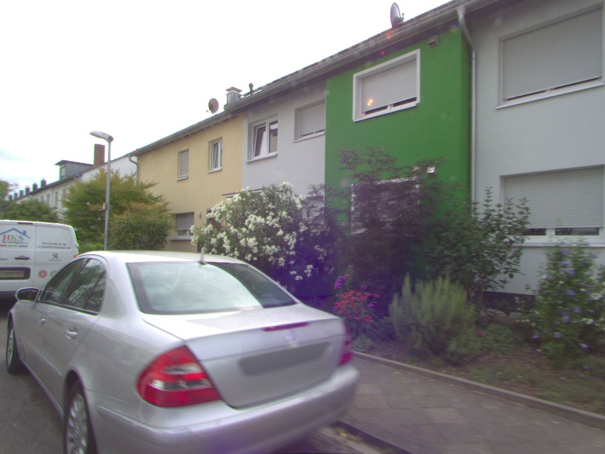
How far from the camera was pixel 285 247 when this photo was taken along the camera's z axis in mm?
7172

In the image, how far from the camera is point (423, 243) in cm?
646

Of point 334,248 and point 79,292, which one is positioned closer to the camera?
point 79,292

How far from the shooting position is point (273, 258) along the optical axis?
6723mm

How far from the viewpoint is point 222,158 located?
581 inches

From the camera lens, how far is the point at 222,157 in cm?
1478

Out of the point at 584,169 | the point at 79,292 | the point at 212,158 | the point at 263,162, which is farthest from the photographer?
the point at 212,158

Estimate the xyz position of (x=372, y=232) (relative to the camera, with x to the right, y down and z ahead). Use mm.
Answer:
(1245, 97, 6566)

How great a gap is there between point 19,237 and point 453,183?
8.85 metres

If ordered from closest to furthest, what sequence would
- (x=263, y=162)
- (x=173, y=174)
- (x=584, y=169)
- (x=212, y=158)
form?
1. (x=584, y=169)
2. (x=263, y=162)
3. (x=212, y=158)
4. (x=173, y=174)

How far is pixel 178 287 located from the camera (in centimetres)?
484

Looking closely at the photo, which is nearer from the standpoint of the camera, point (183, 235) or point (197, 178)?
point (197, 178)

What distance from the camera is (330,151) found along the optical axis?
9.70 meters

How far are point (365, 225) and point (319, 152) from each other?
4554 millimetres

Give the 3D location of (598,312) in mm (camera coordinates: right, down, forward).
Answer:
(3835, 1060, 4670)

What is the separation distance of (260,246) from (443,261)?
305cm

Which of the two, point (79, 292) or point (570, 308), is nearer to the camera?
point (79, 292)

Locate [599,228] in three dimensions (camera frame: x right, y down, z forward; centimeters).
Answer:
(511, 2, 622)

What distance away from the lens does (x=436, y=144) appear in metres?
7.66

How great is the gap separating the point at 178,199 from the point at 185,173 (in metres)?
1.17

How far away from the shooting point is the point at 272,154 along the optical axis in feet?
41.0

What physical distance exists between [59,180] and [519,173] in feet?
123

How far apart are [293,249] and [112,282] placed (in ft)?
14.2
